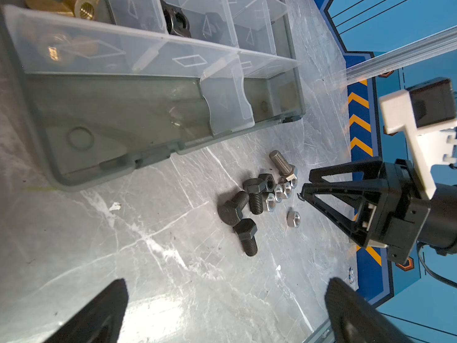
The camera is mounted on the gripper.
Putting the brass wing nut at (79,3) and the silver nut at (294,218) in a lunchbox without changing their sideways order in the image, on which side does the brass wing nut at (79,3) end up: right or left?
Left.
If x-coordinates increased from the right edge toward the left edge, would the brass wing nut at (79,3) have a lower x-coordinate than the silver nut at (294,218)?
No.
